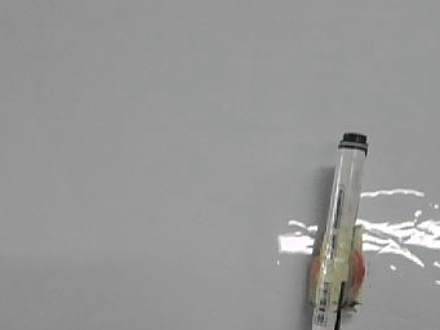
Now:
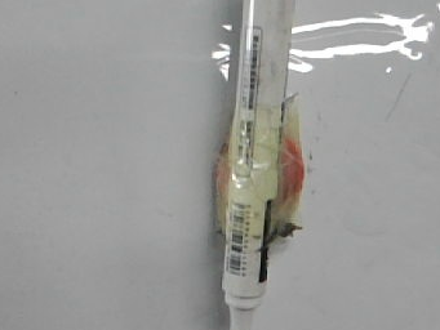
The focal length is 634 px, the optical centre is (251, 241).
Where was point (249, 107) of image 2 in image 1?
[335, 227]
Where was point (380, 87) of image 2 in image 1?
[412, 225]
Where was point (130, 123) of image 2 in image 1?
[262, 236]
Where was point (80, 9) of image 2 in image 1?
[242, 173]
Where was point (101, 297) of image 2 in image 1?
out of view
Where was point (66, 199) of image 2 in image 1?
[220, 278]
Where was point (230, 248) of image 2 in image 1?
[317, 309]
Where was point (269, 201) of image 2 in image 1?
[343, 282]
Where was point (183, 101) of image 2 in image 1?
[294, 226]
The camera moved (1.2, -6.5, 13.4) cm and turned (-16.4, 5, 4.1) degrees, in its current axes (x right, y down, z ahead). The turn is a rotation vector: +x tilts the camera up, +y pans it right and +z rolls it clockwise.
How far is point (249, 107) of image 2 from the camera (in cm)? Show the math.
In image 1: (335, 227)
Lens distortion: small
Without the rotation = (335, 227) rotated by (16.4, -5, -4.1) degrees = (274, 36)
Parallax in y = 36 - 107 = -71 px
Pixels from centre = 36 - 241 = -205 px
Depth = (focal length * move down - pixels from centre * move ahead) / parallax = (634 * (-6.5) - (-205) * 13.4) / (-71) = (-4121 - (-2747)) / (-71) = -1374 / (-71) = 19.4 cm
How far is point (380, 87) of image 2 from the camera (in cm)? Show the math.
In image 1: (412, 225)
Lens distortion: small
Without the rotation = (412, 225) rotated by (16.4, -5, -4.1) degrees = (352, 29)
Parallax in y = 29 - 87 = -58 px
Pixels from centre = 29 - 241 = -212 px
Depth = (focal length * move down - pixels from centre * move ahead) / parallax = (634 * (-6.5) - (-212) * 13.4) / (-58) = (-4121 - (-2840.8)) / (-58) = -1280.2 / (-58) = 22.1 cm
